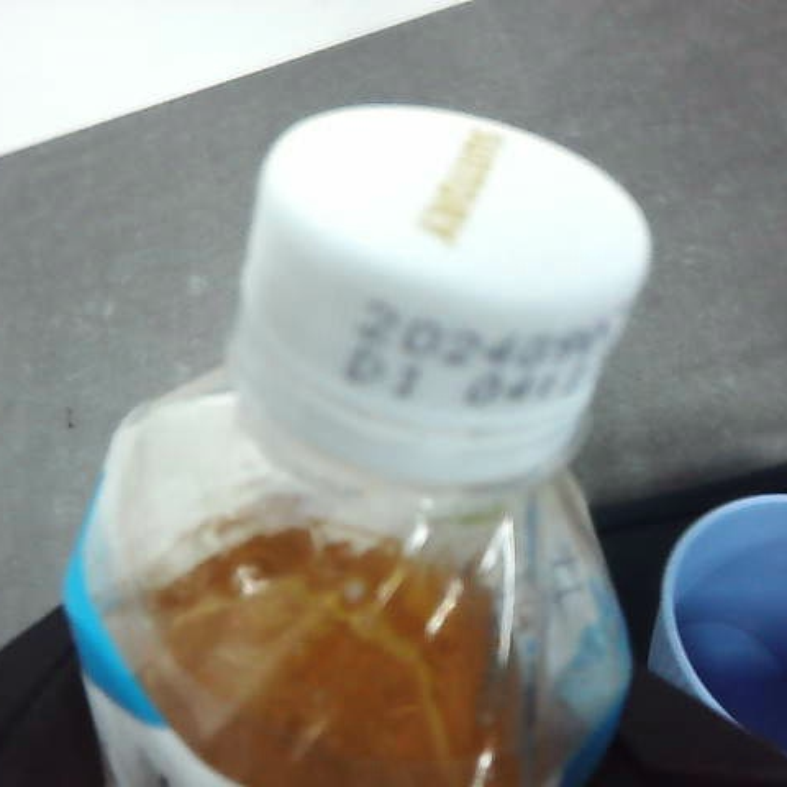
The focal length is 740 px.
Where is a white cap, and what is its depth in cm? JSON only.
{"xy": [446, 266], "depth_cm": 49.0}
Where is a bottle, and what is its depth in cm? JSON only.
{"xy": [348, 586], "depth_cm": 16.5}
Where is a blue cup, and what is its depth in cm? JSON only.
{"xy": [735, 638], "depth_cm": 31.8}
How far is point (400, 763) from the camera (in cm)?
10.4
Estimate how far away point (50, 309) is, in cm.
52.3
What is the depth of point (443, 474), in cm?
35.5
